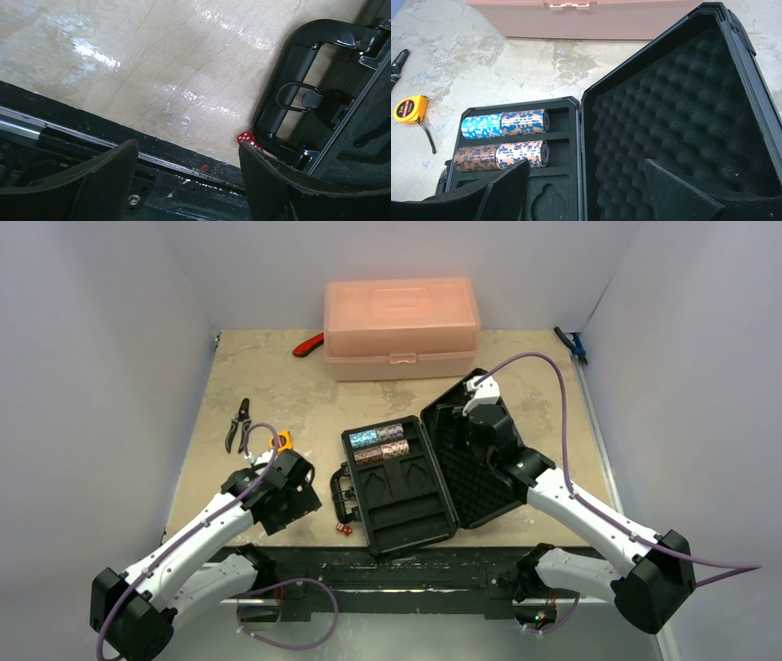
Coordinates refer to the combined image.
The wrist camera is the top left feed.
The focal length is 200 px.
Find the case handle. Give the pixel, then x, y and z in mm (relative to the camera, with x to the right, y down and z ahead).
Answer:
[285, 97], at (85, -14, 192)

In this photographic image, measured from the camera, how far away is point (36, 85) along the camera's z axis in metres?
0.179

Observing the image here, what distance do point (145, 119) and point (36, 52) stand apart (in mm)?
109

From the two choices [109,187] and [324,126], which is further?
[324,126]

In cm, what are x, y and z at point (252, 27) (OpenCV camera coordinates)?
(5.0, -7.6, 17.9)

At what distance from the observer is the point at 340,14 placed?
183mm

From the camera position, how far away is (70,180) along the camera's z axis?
73 millimetres

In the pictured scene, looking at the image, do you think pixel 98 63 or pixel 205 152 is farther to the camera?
pixel 205 152

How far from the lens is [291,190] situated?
0.067 meters

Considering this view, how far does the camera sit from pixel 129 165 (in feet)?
0.422

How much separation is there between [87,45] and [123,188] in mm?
125

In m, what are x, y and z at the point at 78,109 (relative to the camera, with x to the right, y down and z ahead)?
(-0.120, -0.002, 0.197)

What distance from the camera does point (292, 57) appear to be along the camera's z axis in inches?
7.09

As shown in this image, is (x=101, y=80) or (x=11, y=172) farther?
(x=11, y=172)

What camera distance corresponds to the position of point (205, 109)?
0.214 meters

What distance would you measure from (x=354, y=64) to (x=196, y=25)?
14.4 cm

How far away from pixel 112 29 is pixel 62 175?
0.128 metres

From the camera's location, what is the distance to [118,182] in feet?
0.365
